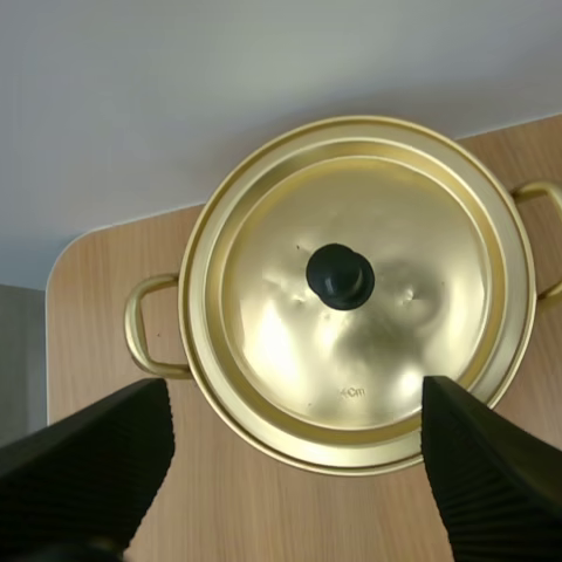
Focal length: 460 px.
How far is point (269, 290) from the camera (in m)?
0.221
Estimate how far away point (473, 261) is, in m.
0.201
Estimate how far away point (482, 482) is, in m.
0.076
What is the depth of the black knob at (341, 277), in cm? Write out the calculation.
True size ≈ 3.1 cm
Endpoints: (315, 252), (365, 301)
Size in the image = sqrt((365 - 315)^2 + (301 - 252)^2) = 70 px
Depth = focal length * true size / size in the image = 460 * 3.1 / 70 = 20.4 cm
